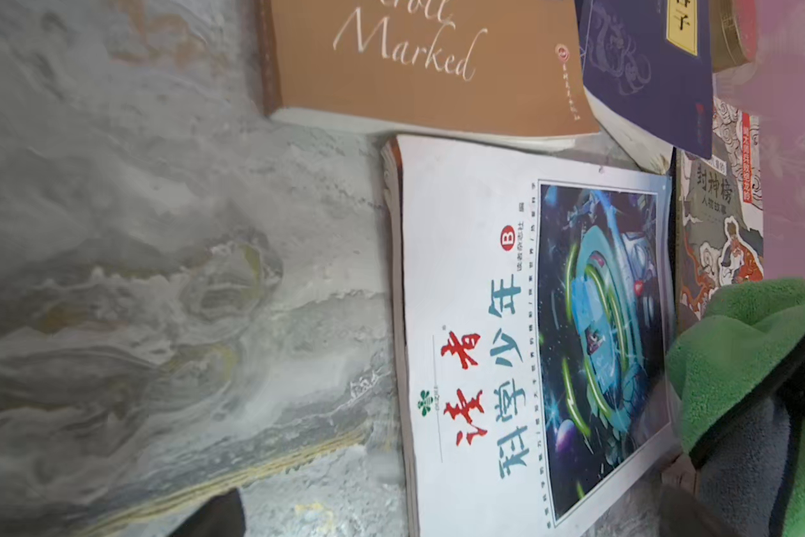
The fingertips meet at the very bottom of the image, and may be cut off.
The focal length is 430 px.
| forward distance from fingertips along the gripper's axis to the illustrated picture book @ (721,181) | 35.1 cm |
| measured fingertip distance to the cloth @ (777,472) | 23.3 cm |
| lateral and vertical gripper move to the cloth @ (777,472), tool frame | right by 17.9 cm; down by 11.1 cm |
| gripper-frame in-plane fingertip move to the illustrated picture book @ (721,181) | right by 26.7 cm; down by 3.3 cm |
